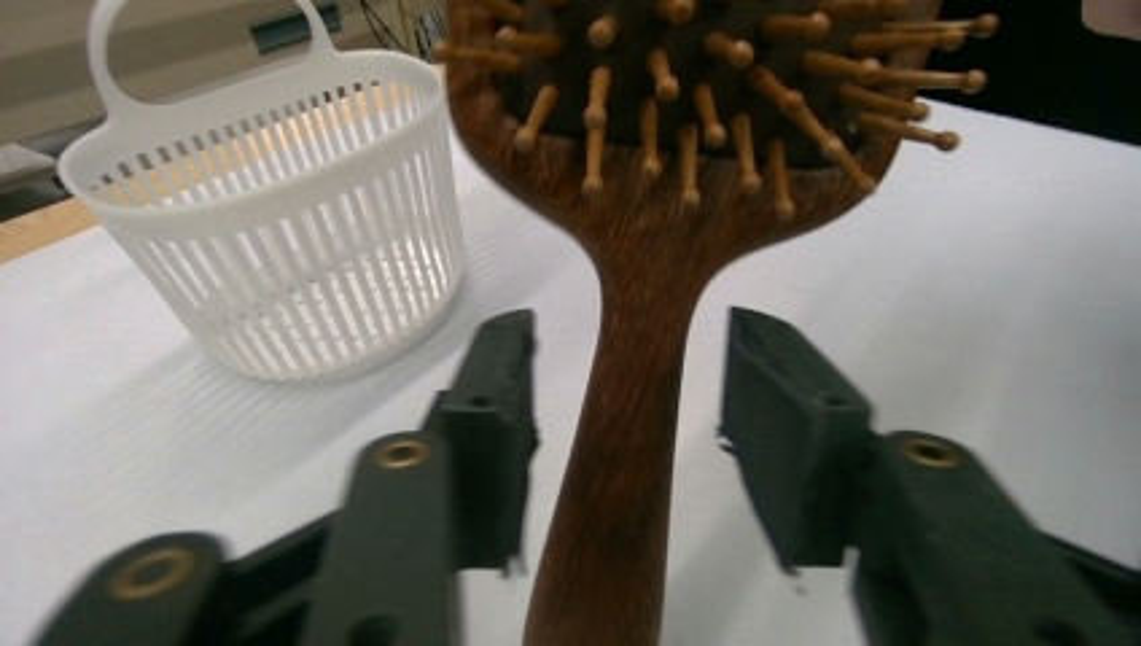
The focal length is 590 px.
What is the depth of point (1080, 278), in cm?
27.9
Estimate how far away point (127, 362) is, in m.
0.259
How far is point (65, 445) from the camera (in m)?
0.228
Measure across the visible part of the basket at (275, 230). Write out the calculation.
Actual size ~ 13.3 cm
Opposite edges: (259, 74), (259, 378)
Size in the image = 378 - 74 = 304 px
